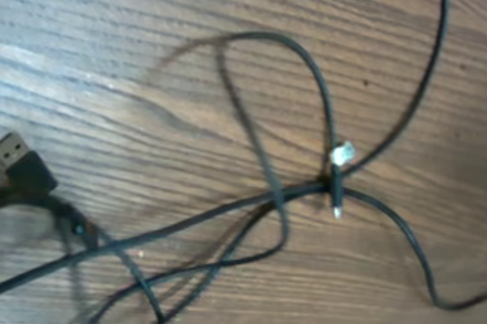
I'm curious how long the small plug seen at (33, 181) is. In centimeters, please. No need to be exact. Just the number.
3
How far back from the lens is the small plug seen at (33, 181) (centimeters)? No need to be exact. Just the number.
22
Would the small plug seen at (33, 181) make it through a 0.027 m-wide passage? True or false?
True
